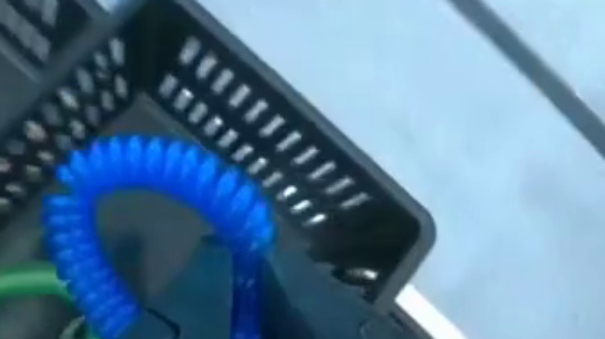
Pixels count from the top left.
the spot at (143,211) depth value (mm)	198
camera proximity the spot at (170,303) vs the spot at (253,60)	spot at (170,303)
the spot at (551,2) observed depth (mm)	790
measured depth of the spot at (9,98) (mm)	187
viewer distance to the spot at (176,26) (mm)	169
the spot at (214,85) z distance from camera (mm)	182
